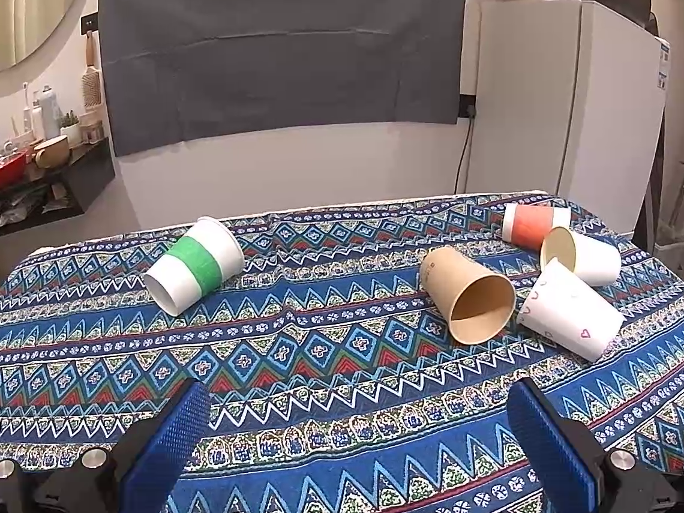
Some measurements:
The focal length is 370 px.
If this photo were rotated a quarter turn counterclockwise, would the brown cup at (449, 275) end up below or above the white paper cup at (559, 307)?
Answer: below
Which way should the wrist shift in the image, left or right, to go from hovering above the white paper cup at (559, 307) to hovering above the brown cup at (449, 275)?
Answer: left
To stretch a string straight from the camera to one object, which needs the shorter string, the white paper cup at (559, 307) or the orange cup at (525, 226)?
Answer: the white paper cup
